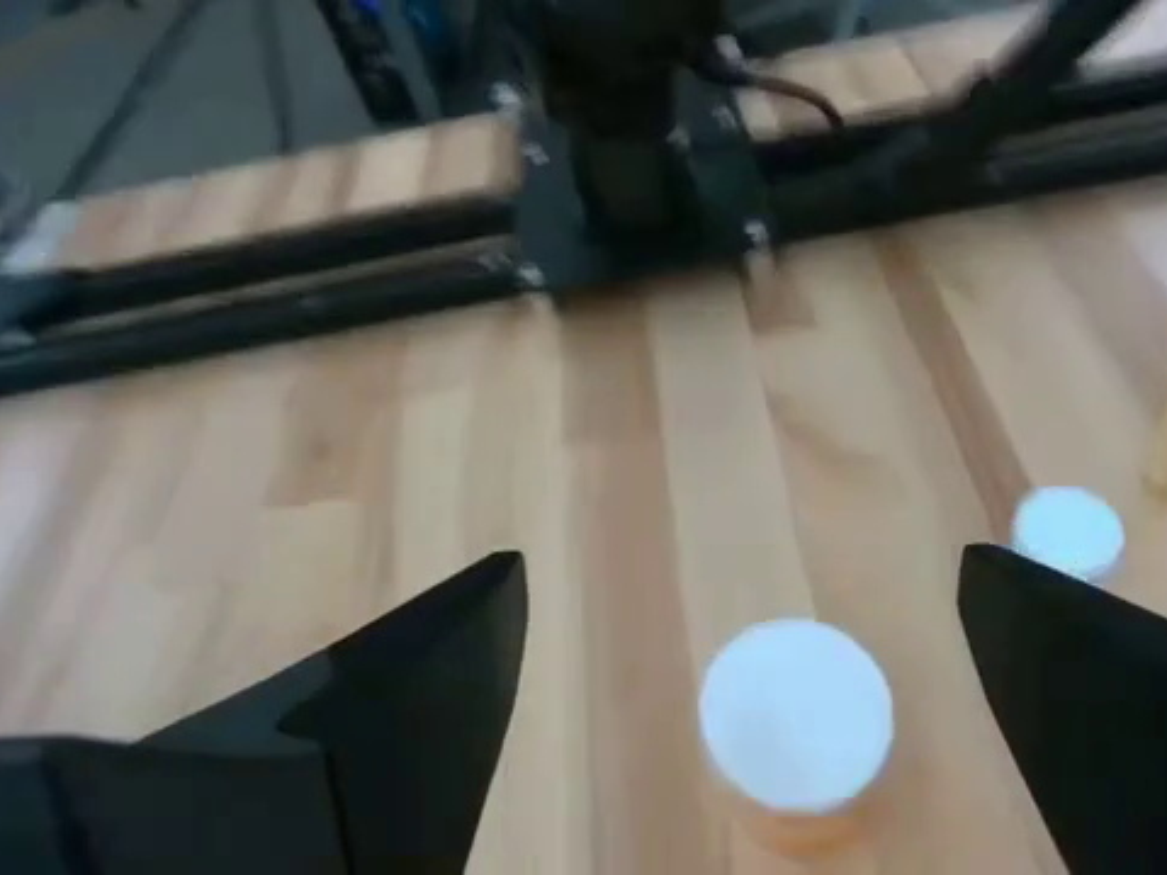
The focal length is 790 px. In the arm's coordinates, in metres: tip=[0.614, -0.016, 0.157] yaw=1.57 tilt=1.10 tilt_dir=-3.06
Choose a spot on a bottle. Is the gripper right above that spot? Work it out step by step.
Bottle: pixel (796, 713)
Going straight down, the gripper lands at: (776, 795)
Error right in the image ≈ 0.006 m
Error up in the image ≈ 0.017 m
Image right, in the arm's axes = (cos(yaw), sin(yaw)) = (cos(1.57), sin(1.57)) = (0.001, 1.000)
Image up, in the arm's axes = (-sin(yaw), cos(yaw)) = (-1.000, 0.001)
Move = error right × image right + error up × image up = 0.006 × (0.001, 1.000) + 0.017 × (-1.000, 0.001) = (-0.017, 0.006) m
New position = tip + move = (0.614, -0.016) + (-0.017, 0.006) = (0.597, -0.010) m
Distance to move = √((-0.017)² + 0.006²) = 0.018 m
Lined up (within 0.02 m)? 0.018 < 0.02, so yes
